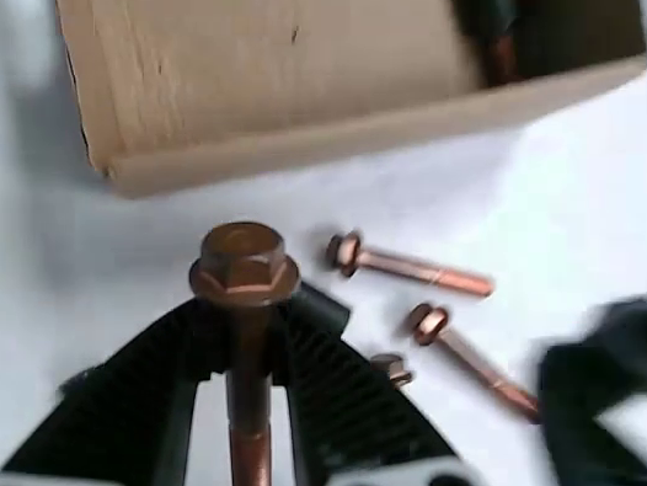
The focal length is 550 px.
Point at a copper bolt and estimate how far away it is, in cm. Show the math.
Position in the image: (426, 324)
Opposite edges: (414, 308), (519, 414)
Size in pixels = sqrt((519 - 414)^2 + (414 - 308)^2) = 149 px
Real size: about 6.8 cm
Distance from the camera = focal length * real size / size in pixels = 550 * 6.8 / 149 = 25.1 cm
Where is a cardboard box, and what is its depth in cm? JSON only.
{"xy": [231, 57], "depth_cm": 23.8}
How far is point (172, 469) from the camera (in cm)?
8.8
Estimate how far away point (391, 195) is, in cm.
24.7
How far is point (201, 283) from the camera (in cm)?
11.4
